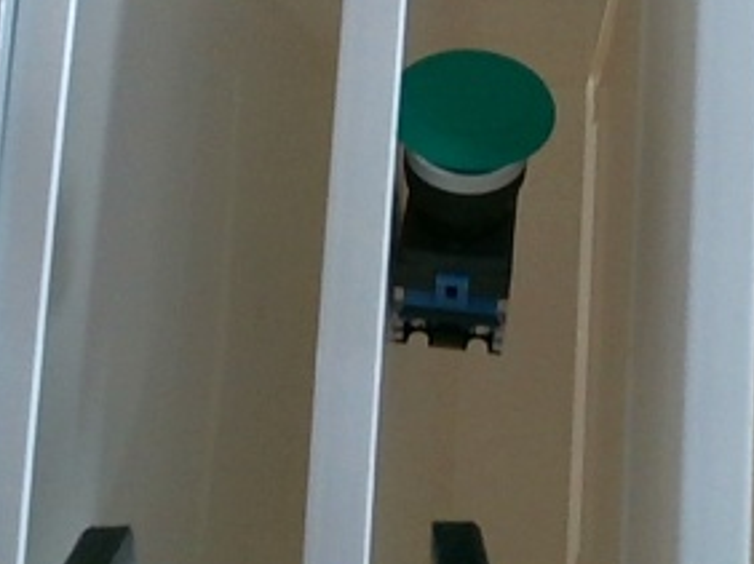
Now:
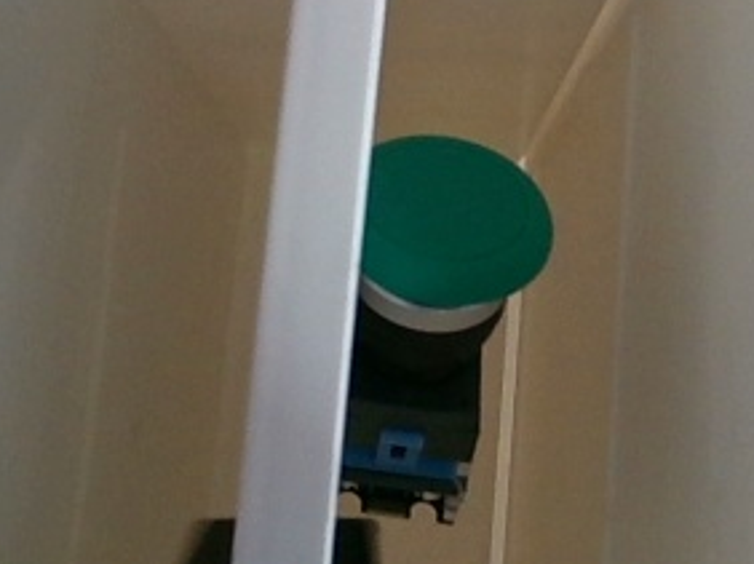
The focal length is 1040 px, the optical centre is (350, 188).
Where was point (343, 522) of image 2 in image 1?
[403, 326]
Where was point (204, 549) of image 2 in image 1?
on the gripper
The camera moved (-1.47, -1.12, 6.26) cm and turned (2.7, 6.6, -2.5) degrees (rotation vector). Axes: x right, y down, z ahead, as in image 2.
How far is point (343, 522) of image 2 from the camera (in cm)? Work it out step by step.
Match in image 1: (403, 326)
Lens distortion: small
With the camera's turn undone = (403, 326) rotated by (-2.7, -6.6, 2.5) degrees = (276, 376)
Shift in y = 376 - 522 = -146 px
Pixels from centre = 376 - 188 = 188 px
Depth = (focal length · move down - pixels from centre · move ahead) / shift = (1040 · (-1.12) - 188 · 6.26) / (-146) = (-1164.8 - 1176.88) / (-146) = -2341.68 / (-146) = 16.0 cm
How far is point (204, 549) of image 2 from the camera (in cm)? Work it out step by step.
Match in image 1: it moves with the camera, so can't triangulate
Depth by eye ≈ 14.7 cm
